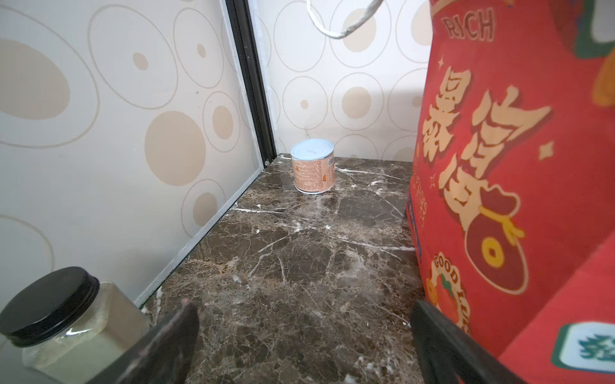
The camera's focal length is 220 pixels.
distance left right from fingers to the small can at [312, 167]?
0.016 meters right
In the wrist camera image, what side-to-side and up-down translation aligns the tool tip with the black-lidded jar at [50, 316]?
0.147 meters left; 0.028 meters down
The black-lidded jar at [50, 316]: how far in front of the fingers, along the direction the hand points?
0.021 meters
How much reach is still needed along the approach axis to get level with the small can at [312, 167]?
0.262 meters
